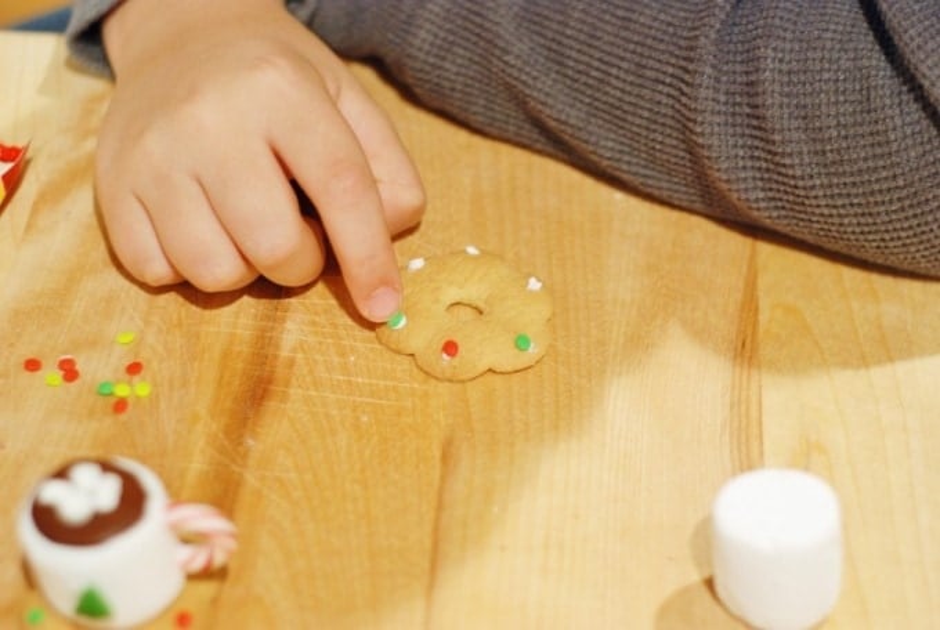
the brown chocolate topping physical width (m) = 0.024
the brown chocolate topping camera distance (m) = 0.417
